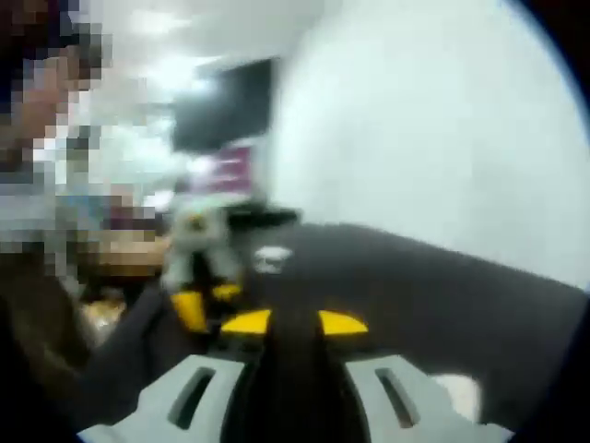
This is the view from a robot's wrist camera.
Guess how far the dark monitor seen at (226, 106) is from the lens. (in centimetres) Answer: 72.8 centimetres from the camera.
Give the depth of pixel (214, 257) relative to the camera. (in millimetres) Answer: 250 millimetres or so.
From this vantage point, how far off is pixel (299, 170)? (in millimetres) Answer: Close to 1570 millimetres.
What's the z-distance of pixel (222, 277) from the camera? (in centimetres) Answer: Roughly 22.0 centimetres.
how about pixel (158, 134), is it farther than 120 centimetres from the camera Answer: yes
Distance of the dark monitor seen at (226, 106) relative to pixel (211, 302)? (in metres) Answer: Estimated: 0.849 metres.
